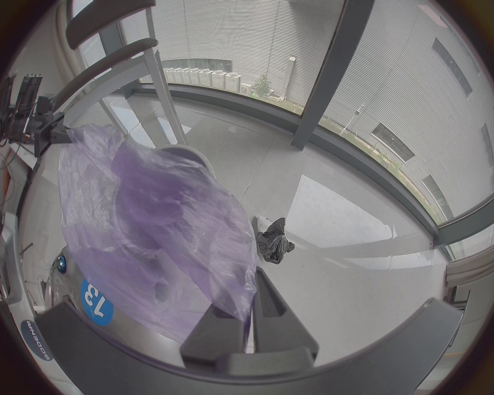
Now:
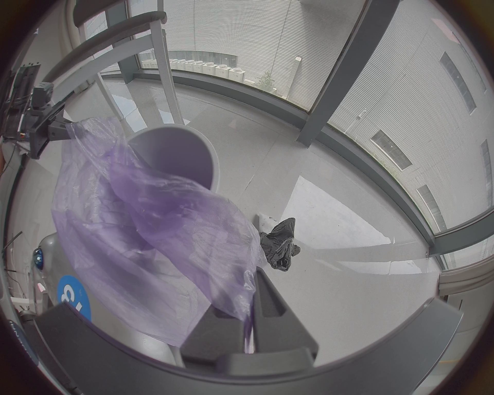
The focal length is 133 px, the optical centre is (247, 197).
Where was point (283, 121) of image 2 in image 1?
[277, 127]
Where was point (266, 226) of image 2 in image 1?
[263, 226]
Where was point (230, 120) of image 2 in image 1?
[227, 130]
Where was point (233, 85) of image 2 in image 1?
[226, 96]
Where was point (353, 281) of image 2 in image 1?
[353, 276]
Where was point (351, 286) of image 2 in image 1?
[351, 281]
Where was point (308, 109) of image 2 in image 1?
[300, 113]
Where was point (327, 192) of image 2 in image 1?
[322, 192]
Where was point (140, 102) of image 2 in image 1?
[141, 117]
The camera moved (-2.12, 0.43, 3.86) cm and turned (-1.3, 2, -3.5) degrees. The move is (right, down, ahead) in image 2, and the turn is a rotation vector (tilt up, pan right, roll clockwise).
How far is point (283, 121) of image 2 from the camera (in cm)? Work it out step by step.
Match in image 1: (277, 127)
Lens distortion: too large to triangulate
Estimated depth ≈ 56.7 cm
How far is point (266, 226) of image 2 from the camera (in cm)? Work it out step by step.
Match in image 1: (263, 226)
Lens distortion: small
Corrected for the turn = (263, 226) rotated by (1.3, -2, 3.5) degrees = (257, 224)
Parallax in x = 257 − 266 = -9 px, too small to triangulate
Estimated depth ≈ 35.1 cm
